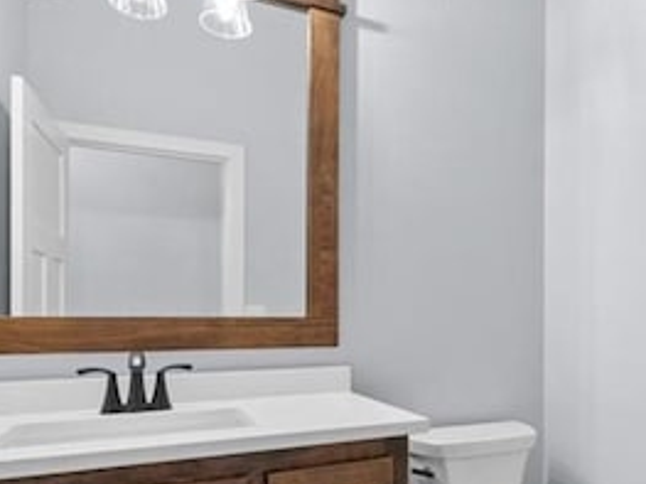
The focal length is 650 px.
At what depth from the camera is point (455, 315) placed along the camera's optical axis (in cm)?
198

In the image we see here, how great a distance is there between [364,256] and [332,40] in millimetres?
610

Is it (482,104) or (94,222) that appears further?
(482,104)

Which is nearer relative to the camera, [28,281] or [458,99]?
[28,281]

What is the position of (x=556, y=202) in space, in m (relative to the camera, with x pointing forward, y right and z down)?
(2.09, 0.78, -0.13)

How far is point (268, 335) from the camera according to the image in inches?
70.8

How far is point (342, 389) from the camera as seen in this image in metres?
1.81

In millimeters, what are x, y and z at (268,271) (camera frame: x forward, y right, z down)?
(1840, -132, 91)

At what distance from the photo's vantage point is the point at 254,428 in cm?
127

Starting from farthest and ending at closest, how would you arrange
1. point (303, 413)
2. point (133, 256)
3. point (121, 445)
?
point (133, 256) > point (303, 413) > point (121, 445)

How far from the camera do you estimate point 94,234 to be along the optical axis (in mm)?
1736

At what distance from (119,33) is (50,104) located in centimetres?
24

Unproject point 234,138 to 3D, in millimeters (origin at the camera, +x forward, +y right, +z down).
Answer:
(1870, -213, -259)

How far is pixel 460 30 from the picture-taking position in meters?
2.09

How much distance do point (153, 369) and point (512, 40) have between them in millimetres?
1491

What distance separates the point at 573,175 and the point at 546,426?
84 centimetres

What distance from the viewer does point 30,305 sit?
166 cm

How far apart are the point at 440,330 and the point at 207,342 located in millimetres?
686

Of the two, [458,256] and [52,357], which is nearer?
[52,357]

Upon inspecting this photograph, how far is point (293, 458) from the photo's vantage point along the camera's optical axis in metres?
1.23

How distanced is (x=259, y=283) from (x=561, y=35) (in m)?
1.27

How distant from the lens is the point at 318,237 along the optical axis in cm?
188

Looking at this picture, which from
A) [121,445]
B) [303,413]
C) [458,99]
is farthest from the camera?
[458,99]
